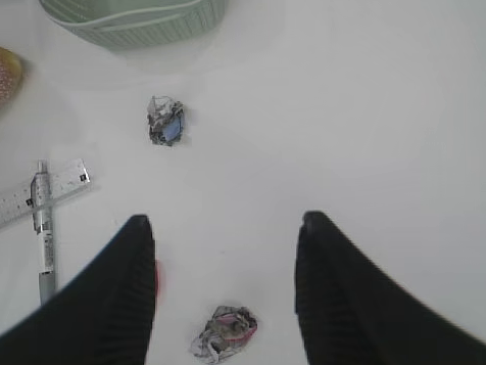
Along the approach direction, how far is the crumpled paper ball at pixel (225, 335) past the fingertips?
17.6 cm
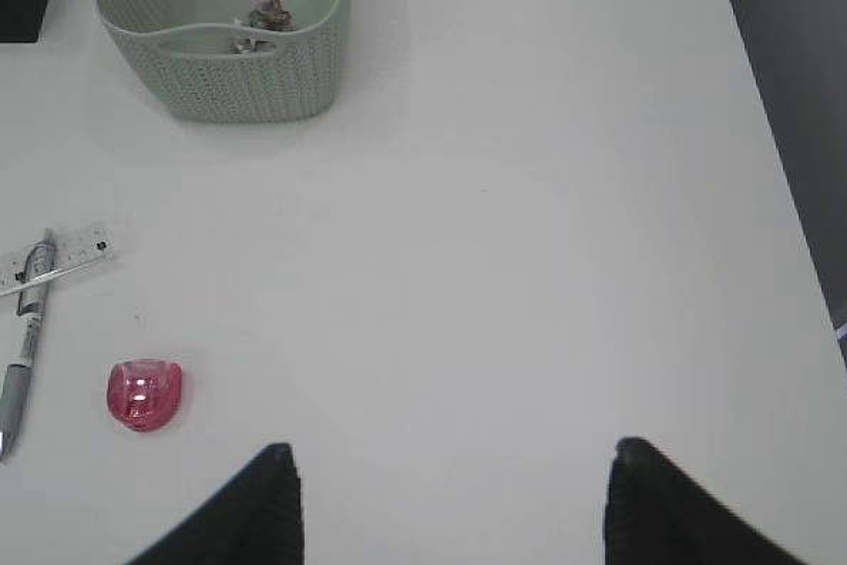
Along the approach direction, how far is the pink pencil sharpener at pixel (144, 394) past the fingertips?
24.8 cm
